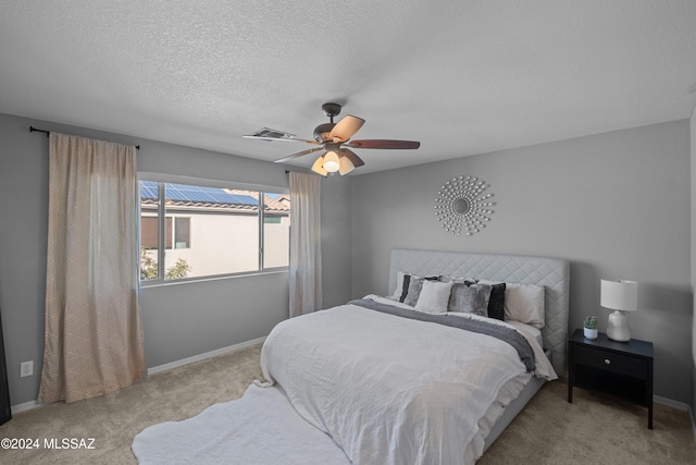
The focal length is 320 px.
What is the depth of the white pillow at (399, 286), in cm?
425.0
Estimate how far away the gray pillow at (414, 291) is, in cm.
372.1
